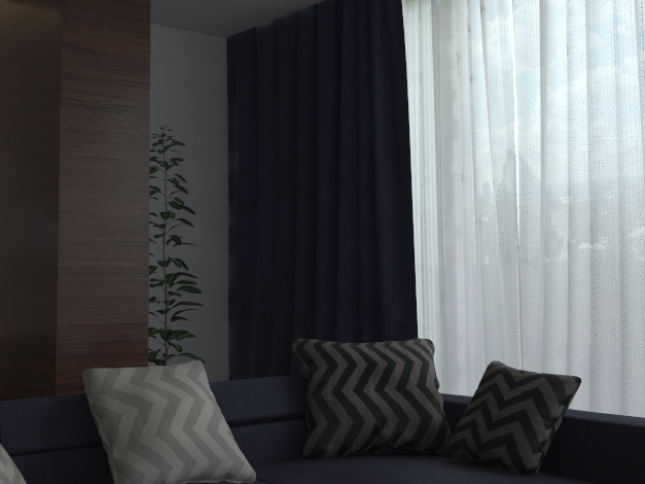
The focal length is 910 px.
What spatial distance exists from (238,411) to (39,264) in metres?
1.32

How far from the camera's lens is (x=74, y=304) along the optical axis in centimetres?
399

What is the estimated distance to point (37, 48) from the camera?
4.18 m

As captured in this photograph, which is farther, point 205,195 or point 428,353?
point 205,195

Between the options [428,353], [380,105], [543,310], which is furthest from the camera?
[380,105]

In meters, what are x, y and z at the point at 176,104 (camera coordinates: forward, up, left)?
(5.58, 0.85, 0.91)

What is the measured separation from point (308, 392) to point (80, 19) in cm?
197

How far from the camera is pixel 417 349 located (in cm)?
367

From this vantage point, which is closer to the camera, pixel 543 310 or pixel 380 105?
pixel 543 310

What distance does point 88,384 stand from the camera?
293 cm

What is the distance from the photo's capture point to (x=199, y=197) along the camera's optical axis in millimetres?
5667

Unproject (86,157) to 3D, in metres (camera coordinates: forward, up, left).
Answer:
(4.05, 0.38, 1.06)

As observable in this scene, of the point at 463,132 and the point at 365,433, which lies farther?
the point at 463,132

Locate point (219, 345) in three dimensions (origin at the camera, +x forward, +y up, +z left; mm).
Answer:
(5728, -649, 648)

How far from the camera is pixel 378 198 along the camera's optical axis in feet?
15.5

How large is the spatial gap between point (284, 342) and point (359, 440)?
77.1 inches

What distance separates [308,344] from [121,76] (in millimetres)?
1564

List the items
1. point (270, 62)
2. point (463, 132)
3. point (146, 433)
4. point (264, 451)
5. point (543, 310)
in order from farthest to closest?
point (270, 62) → point (463, 132) → point (543, 310) → point (264, 451) → point (146, 433)

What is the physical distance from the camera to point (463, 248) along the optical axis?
4.40 m

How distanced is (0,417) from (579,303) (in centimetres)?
241

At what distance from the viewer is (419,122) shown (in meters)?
4.69

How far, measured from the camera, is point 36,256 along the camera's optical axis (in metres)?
4.12

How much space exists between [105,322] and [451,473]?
5.87 ft
